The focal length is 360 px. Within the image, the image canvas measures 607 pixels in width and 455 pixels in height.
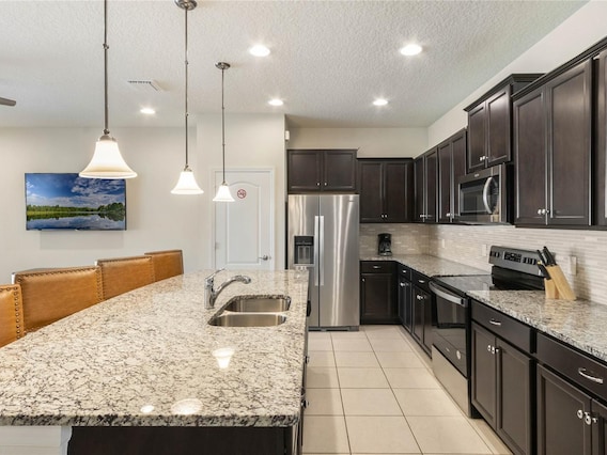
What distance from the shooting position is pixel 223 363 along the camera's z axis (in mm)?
1205

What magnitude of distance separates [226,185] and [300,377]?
89.0 inches

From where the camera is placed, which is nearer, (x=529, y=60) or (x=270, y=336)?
(x=270, y=336)

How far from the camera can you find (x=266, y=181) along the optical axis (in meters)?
4.61

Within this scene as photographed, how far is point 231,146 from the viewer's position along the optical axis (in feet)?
15.0

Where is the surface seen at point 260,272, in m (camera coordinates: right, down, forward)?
(-0.39, 0.41, 3.28)

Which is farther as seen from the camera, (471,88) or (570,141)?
(471,88)

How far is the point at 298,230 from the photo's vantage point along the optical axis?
14.9ft

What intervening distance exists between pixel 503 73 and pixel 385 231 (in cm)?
259

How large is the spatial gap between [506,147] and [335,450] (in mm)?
2280

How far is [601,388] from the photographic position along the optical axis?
134 cm

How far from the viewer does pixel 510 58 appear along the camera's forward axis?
3.00 metres

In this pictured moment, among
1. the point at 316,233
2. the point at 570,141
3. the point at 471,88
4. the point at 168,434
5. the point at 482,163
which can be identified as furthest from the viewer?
the point at 316,233

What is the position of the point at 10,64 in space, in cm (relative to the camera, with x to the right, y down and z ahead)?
(-258, -144, 318)

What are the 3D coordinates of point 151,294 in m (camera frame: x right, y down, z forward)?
(-0.99, 0.43, 2.35)

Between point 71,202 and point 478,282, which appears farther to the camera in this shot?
point 71,202

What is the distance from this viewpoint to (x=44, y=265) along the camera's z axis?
5.38 m

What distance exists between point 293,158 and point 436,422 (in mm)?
3483

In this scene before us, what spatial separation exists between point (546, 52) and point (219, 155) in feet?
11.4

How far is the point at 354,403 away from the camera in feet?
9.06

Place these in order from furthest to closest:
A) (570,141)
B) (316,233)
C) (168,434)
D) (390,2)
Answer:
1. (316,233)
2. (390,2)
3. (570,141)
4. (168,434)

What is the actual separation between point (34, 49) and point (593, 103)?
12.6 feet

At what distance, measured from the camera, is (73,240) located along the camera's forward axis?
539 centimetres
